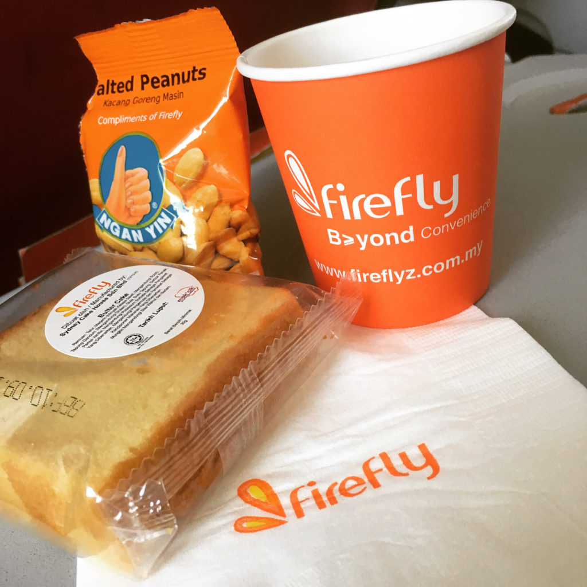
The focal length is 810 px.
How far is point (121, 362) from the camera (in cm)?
19.8
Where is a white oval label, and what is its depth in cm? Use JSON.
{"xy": [124, 312], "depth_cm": 21.3}
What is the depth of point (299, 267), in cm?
25.7
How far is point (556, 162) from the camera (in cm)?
27.2
